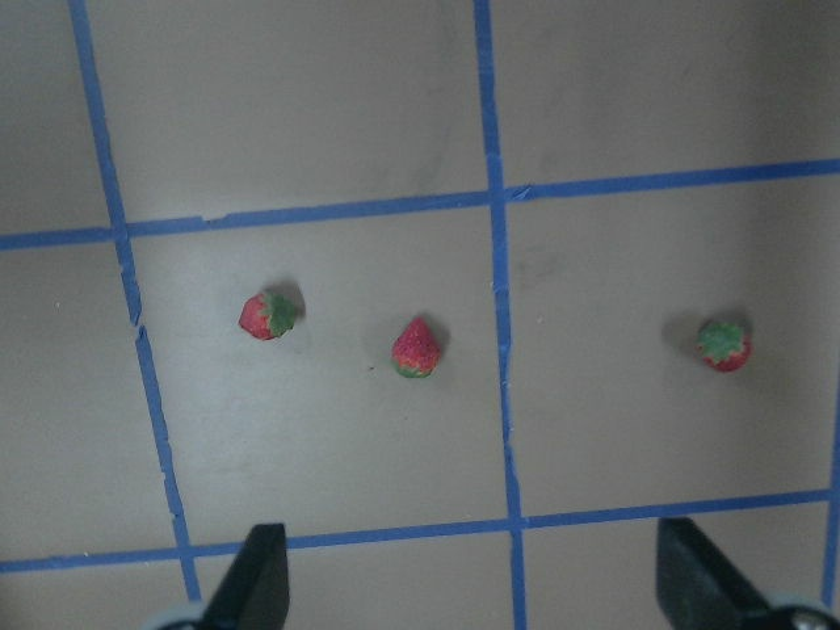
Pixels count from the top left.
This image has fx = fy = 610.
How far does the camera sit from the strawberry at column 415, row 353 (cm)?
39.1 centimetres.

The strawberry at column 415, row 353 width (cm)?
3.4 centimetres.

